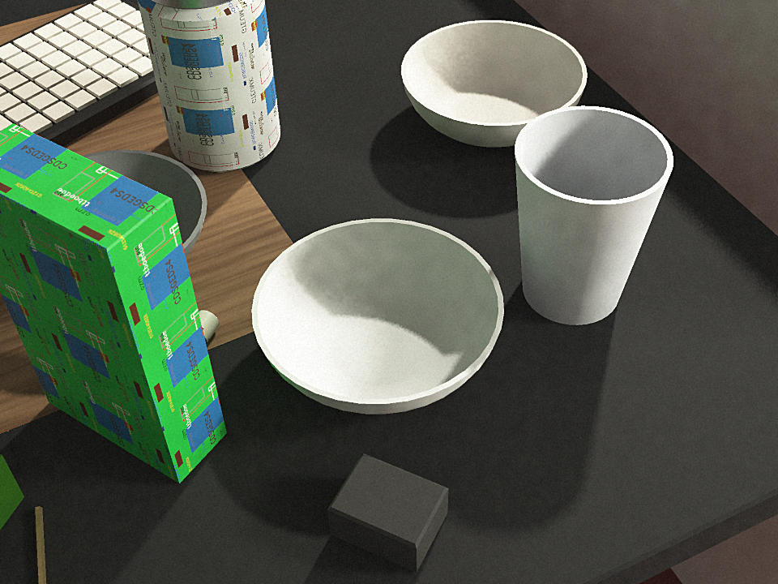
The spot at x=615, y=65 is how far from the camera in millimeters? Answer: It's 905 millimetres away.
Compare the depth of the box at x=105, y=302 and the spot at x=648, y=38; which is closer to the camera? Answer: It's the box at x=105, y=302.
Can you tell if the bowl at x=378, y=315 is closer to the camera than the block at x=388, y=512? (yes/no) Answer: no
